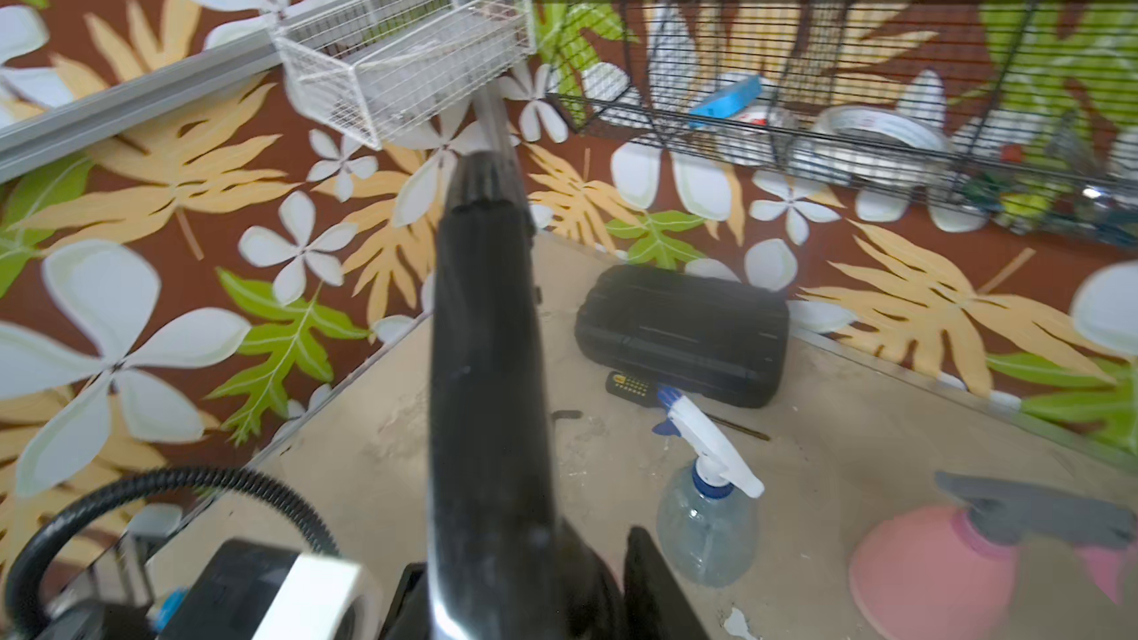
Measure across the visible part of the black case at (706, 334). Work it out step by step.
True span ≈ 24.1 cm
Opposite edges: (586, 298), (783, 358)
Span in the image = √((783 − 586)² + (358 − 298)²) = 206 px
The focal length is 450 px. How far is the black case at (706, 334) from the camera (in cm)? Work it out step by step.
Depth = focal length × true span ÷ span in the image = 450 × 24.1 ÷ 206 = 52.6 cm
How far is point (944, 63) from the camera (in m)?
0.36
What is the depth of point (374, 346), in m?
0.76
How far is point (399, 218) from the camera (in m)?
0.72
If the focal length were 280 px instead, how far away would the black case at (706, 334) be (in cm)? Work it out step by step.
Depth = focal length × true span ÷ span in the image = 280 × 24.1 ÷ 206 = 32.8 cm
